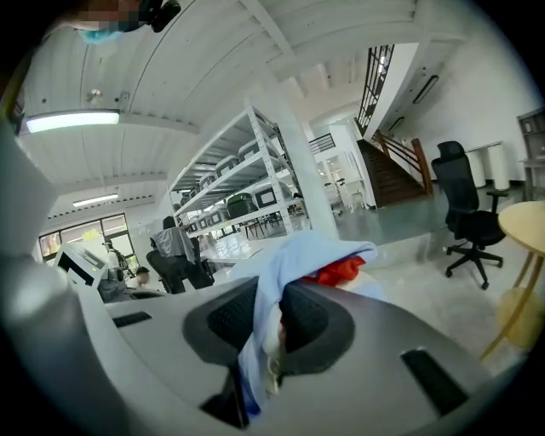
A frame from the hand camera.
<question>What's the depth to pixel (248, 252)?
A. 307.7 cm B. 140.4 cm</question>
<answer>B</answer>
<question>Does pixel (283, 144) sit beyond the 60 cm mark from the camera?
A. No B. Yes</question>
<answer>B</answer>
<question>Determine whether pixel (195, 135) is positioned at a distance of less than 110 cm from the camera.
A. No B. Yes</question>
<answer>A</answer>
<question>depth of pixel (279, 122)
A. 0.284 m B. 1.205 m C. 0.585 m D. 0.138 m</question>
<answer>B</answer>
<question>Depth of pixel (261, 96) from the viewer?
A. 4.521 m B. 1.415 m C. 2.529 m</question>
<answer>B</answer>
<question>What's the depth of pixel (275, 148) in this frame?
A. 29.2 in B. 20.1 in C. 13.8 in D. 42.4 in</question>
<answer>D</answer>
